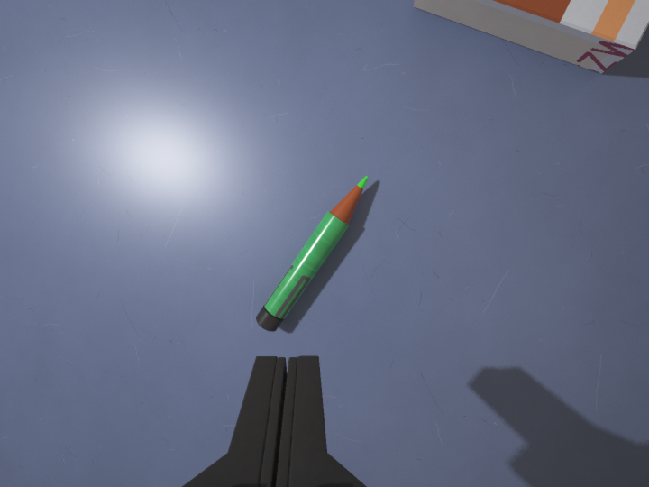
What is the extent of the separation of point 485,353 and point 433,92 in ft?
0.401

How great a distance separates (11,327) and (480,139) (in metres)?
0.276

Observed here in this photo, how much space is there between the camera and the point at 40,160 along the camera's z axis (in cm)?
20.2

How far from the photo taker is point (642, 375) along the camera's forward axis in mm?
156

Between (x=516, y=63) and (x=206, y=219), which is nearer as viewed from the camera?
(x=516, y=63)

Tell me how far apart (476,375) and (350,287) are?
71mm

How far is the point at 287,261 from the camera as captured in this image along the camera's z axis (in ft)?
0.591

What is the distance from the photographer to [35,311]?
0.207m

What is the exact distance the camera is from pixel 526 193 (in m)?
0.160

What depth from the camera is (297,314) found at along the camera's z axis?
181mm

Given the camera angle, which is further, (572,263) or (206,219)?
(206,219)

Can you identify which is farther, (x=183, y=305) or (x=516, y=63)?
(x=183, y=305)

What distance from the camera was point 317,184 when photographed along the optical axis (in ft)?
0.576

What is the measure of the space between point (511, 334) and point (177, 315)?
6.56 inches

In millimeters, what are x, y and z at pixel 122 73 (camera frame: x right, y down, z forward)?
(-107, -90, 190)

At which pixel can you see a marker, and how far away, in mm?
(308,261), 166 mm

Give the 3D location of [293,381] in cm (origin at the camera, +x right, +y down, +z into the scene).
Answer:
(-0.8, 3.4, 8.8)

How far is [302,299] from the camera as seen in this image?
18.0 centimetres
